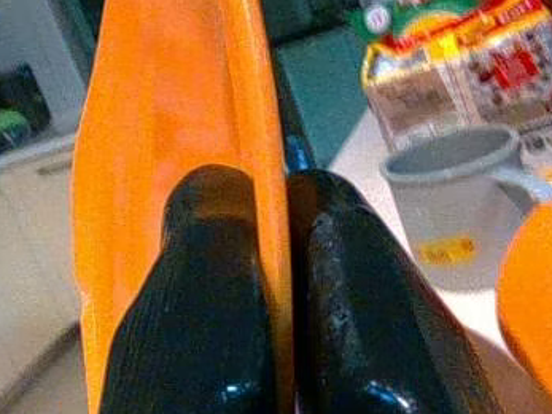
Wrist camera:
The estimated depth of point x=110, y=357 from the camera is 2.5 inches.
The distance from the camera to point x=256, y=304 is 2.5 inches.
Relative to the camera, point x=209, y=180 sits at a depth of 3.2 inches.
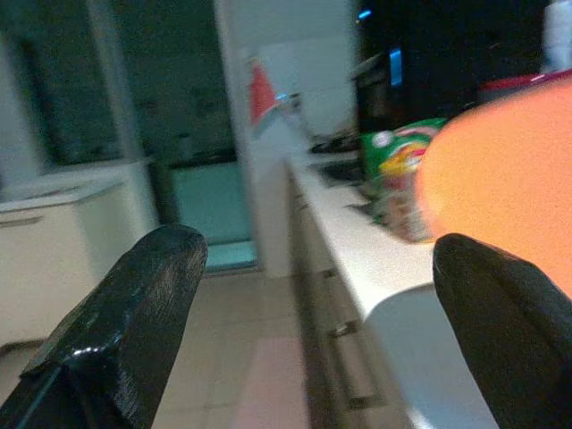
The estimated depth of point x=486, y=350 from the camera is 3.1 inches.
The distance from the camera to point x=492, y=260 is 3.1 inches.
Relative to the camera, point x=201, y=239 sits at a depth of 4.1 inches.
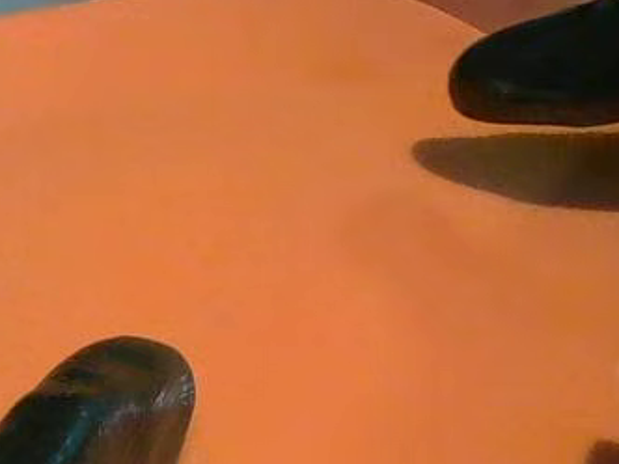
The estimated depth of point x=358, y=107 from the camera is 7.1 inches.
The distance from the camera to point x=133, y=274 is 5.2 inches.
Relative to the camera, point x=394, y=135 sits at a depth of 6.8 inches.
